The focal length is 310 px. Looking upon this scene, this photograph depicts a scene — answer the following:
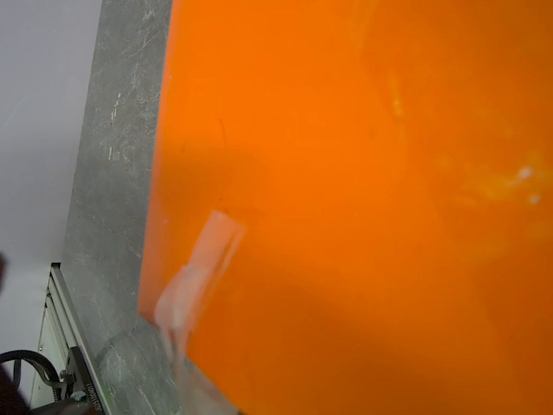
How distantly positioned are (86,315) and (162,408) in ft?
0.760

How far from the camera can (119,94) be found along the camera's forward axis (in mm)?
383

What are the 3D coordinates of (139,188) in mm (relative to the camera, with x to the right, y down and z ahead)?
(-142, -19, 316)

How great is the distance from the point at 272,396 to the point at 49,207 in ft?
1.951

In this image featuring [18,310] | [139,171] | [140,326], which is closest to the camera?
[140,326]

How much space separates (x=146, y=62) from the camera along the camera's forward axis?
32.7 centimetres

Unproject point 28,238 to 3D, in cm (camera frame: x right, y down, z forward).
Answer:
(-42.2, 4.9, 51.6)

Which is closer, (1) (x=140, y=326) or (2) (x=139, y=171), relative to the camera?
(1) (x=140, y=326)

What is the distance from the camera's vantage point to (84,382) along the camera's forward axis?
373 mm

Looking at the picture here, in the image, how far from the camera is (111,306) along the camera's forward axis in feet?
1.146

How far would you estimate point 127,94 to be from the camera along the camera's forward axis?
35.9cm

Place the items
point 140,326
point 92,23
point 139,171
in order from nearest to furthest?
1. point 140,326
2. point 139,171
3. point 92,23

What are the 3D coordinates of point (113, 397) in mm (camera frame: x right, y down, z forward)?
(-170, 185, 324)

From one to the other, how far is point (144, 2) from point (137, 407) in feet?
1.305

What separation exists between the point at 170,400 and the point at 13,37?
52.3cm

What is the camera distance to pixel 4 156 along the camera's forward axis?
468mm

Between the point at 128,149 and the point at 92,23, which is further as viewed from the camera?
the point at 92,23

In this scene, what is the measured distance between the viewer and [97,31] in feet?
1.586

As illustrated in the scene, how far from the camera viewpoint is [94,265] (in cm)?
40.4

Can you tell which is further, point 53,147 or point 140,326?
point 53,147

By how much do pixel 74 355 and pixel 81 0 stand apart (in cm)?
49.9

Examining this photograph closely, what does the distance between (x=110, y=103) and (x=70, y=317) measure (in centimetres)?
30.2

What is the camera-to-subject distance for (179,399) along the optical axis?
0.771 feet
